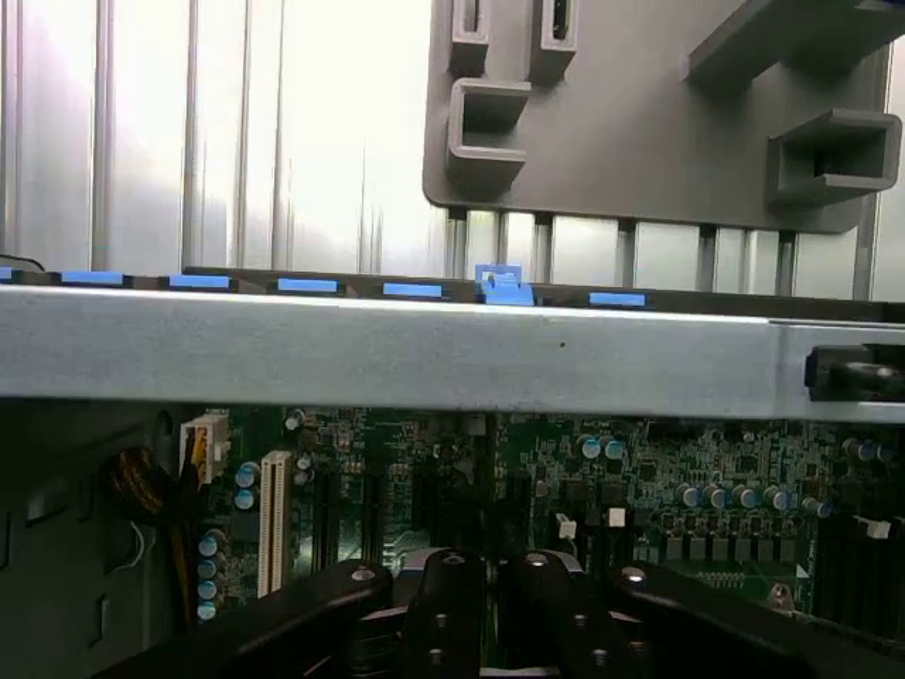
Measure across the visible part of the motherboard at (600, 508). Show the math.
Physical span ≈ 30.0 cm
Edge pixels: (202, 514), (874, 504)
Span in the image = √((874 - 202)² + (514 - 504)²) = 672 px
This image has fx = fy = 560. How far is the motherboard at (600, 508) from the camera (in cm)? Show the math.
Distance from the camera = focal length × physical span / span in the image = 560 × 30.0 / 672 = 25.0 cm
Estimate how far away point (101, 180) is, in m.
0.244
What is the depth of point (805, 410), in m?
0.093
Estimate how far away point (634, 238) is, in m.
0.263
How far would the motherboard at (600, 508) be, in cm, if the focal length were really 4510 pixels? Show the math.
Distance from the camera = focal length × physical span / span in the image = 4510 × 30.0 / 672 = 201.3 cm
